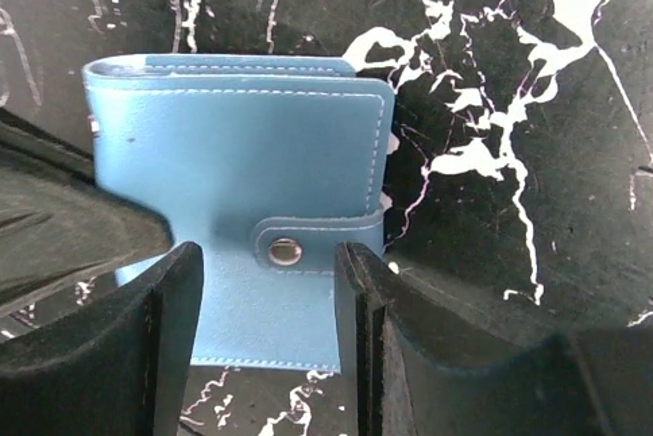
Question: Is the gripper pointing at the small blue bi-fold card holder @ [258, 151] tightly enough, meaning within 4 cm? Return a boolean.
Answer: true

